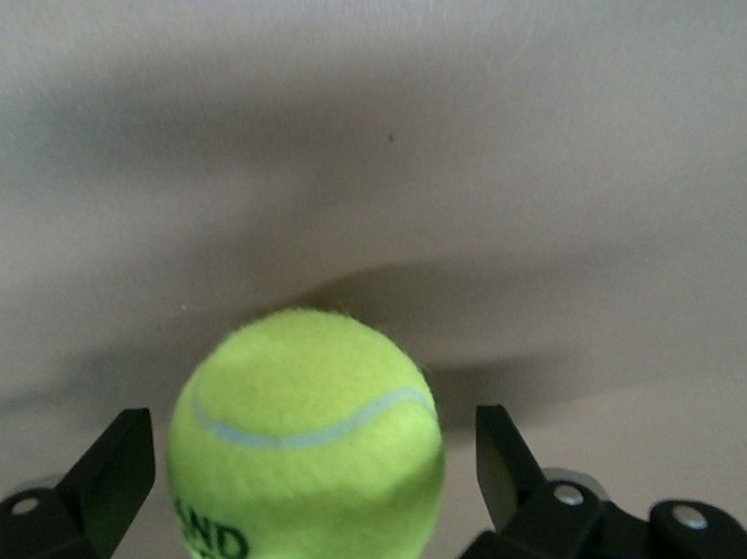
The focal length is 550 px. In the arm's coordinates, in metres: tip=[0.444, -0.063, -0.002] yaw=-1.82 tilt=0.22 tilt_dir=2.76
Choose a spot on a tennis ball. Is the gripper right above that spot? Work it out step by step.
Tennis ball: pixel (306, 439)
Spot straight below the gripper: (316, 407)
Gap right in the image ~ 0.003 m
Gap up in the image ~ 0.032 m (as if seen from straight overhead; perspective puts the point's pixel below the landing spot)
Image right, in the arm's axes = (cos(yaw), sin(yaw)) = (cos(-1.82), sin(-1.82)) = (-0.247, -0.969)
Image up, in the arm's axes = (-sin(yaw), cos(yaw)) = (0.969, -0.247)
Move = gap right * image right + gap up * image up = 0.003 * (-0.247, -0.969) + 0.032 * (0.969, -0.247) = (0.030, -0.011) m
Goal = tip + move = (0.444, -0.063) + (0.030, -0.011) = (0.474, -0.074) m
Length of the move = sqrt(0.030**2 + (-0.011)**2) = 0.032 m
Lined up (within 0.02 m)? 0.032 >= 0.02, so no
